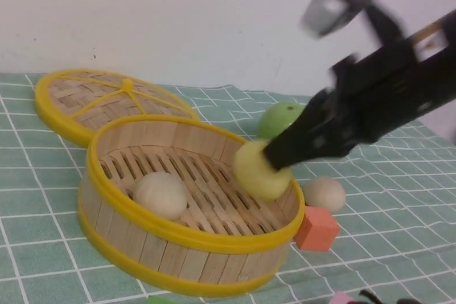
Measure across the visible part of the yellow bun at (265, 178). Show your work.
Actual size: about 6.3 cm
Endpoints: (240, 148), (280, 195)
Apparent size = sqrt((280 - 240)^2 + (195 - 148)^2) = 62 px
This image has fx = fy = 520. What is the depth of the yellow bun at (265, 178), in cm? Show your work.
Depth = focal length * actual size / apparent size = 520 * 6.3 / 62 = 52.8 cm
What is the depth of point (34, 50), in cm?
71.2
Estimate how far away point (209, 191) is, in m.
0.552
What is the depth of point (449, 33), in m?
0.355
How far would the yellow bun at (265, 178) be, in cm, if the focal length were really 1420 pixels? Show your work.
Depth = focal length * actual size / apparent size = 1420 * 6.3 / 62 = 144.3 cm
